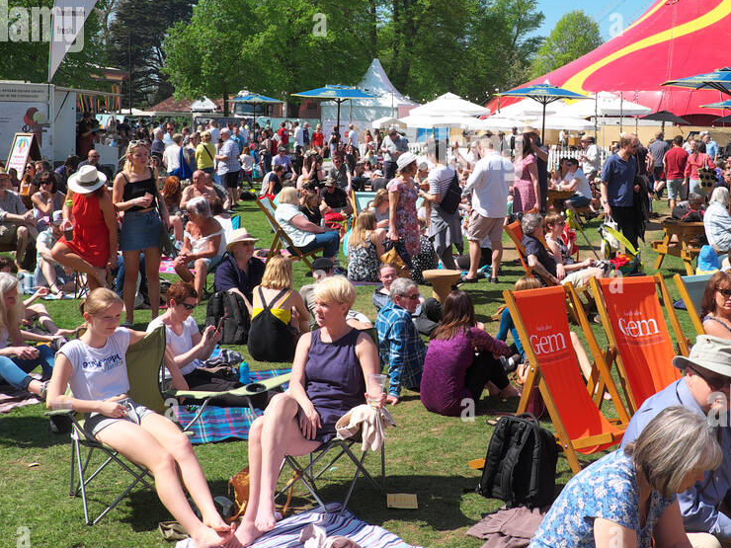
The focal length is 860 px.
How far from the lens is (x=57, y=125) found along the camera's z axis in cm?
2118

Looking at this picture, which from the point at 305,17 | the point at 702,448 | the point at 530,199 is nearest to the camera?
the point at 702,448

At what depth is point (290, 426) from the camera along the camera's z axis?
14.6ft

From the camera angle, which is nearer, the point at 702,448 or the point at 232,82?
the point at 702,448

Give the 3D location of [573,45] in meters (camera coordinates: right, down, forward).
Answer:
(16.59, -18.27, 65.96)

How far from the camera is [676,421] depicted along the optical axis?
2.77 metres

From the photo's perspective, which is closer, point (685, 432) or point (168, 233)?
point (685, 432)

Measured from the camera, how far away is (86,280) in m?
9.10

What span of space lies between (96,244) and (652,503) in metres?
6.06

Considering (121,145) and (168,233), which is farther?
(121,145)

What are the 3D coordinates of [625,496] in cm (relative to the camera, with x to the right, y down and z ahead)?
(86, 73, 280)

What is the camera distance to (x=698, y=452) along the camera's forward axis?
272 centimetres

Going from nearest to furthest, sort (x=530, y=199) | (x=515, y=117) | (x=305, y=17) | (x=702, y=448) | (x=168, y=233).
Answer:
(x=702, y=448)
(x=168, y=233)
(x=530, y=199)
(x=515, y=117)
(x=305, y=17)

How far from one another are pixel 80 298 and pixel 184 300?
366 centimetres

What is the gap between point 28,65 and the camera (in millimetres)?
30032

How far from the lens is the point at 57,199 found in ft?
38.3

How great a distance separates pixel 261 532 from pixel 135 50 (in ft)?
230

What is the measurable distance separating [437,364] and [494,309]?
304 cm

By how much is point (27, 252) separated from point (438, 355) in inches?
267

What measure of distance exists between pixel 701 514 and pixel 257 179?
72.4 feet

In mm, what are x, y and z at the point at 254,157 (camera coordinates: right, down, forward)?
(-3256, -3479, 25709)

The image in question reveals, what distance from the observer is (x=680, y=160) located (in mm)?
16683

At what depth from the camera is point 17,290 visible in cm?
652
